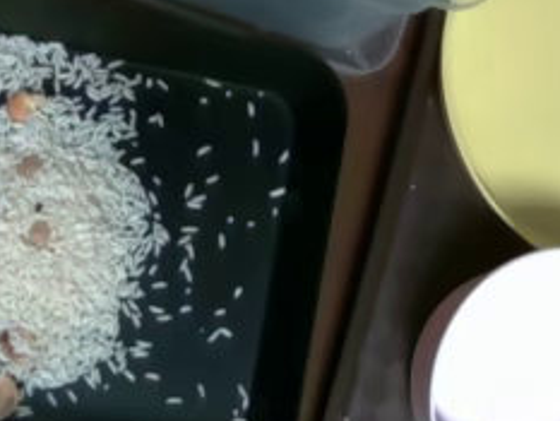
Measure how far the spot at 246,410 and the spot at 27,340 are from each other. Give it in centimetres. 9.8
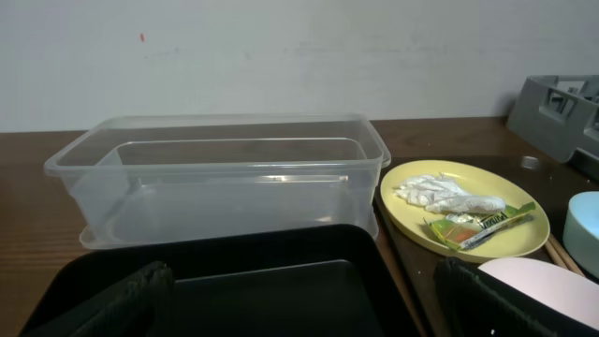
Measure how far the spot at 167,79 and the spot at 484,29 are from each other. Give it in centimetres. 58.6
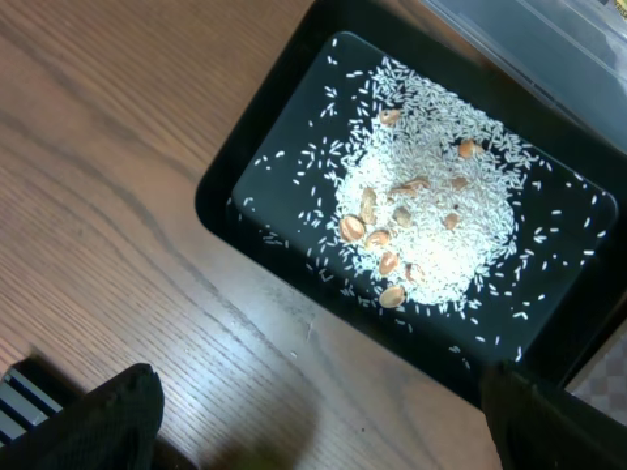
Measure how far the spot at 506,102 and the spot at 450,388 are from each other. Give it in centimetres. 20.2
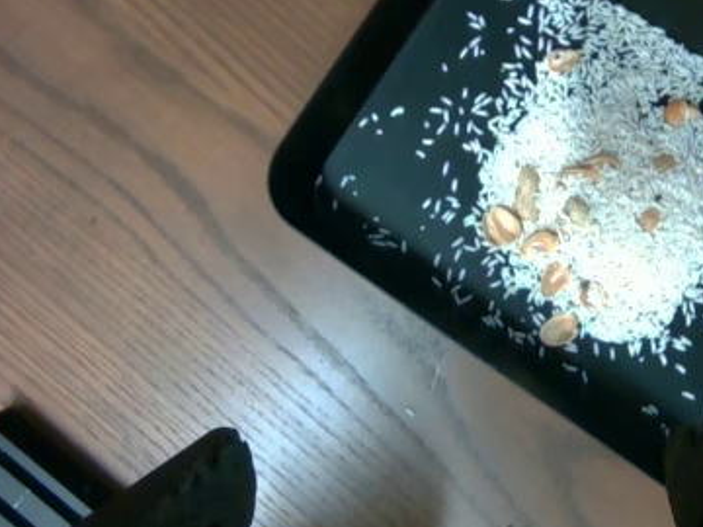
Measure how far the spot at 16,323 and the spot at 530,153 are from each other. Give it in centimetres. 28.9
